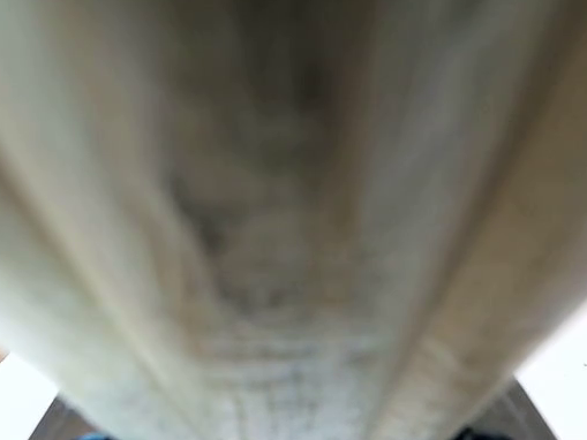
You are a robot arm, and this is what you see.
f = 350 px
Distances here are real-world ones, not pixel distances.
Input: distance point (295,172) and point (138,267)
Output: 0.019 meters.
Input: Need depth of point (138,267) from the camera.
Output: 0.035 meters.
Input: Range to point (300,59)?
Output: 0.030 meters.
